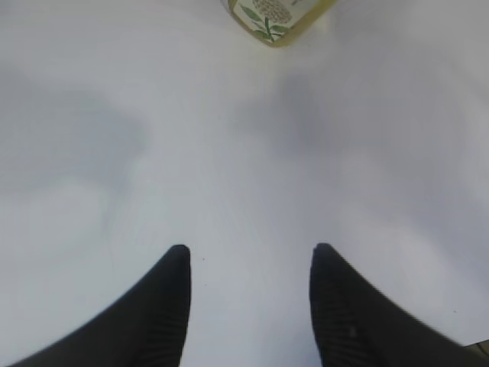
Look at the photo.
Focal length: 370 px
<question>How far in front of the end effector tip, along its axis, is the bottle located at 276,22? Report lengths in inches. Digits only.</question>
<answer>5.4</answer>
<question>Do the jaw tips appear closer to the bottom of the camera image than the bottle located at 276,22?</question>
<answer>yes</answer>
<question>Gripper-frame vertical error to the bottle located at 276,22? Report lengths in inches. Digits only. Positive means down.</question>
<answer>-2.9</answer>
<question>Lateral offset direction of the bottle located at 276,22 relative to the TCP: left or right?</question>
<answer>right</answer>
